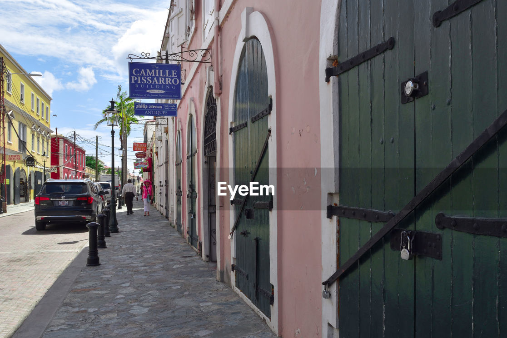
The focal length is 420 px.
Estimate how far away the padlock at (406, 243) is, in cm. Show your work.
Opposite edges: (405, 230), (405, 260)
True size ≈ 16.6 cm
Apparent size = 260 - 230 = 30 px
Depth = focal length · true size / apparent size = 420 · 16.6 / 30 = 232.4 cm
